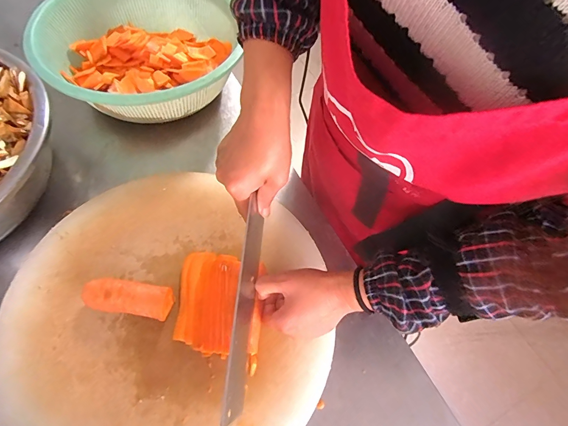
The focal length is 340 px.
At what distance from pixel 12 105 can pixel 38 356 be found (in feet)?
1.07

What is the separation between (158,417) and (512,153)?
0.42 m

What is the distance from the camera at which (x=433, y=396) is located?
43.4cm

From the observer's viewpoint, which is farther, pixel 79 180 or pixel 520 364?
pixel 520 364

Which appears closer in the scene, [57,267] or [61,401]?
[61,401]

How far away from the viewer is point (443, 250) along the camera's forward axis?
1.053 feet

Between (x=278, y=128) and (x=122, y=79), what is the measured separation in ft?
1.27

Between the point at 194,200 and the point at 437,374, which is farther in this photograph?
the point at 437,374

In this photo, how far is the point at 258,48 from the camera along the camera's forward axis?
0.31m

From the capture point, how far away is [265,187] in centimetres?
36.4

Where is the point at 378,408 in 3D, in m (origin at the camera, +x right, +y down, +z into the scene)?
(0.117, 0.243, 0.424)

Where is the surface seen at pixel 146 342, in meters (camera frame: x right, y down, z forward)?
(-0.169, 0.158, 0.417)

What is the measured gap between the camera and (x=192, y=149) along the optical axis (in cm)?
60.1

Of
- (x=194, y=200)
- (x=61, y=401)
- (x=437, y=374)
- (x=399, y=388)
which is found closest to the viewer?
(x=61, y=401)

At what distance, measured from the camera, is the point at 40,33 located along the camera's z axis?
54.8 centimetres

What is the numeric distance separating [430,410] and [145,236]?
43.9 centimetres

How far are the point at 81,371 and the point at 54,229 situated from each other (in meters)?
0.20

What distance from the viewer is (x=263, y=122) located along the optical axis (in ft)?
1.06

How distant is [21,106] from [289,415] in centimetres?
52.4

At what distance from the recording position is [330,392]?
429 mm

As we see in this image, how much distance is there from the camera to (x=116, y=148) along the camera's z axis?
0.60 meters

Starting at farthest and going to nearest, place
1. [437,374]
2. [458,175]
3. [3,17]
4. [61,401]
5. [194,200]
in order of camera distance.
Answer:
[437,374] > [3,17] > [194,200] > [61,401] > [458,175]

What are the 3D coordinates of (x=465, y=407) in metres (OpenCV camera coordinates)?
(0.608, 0.650, 1.141)
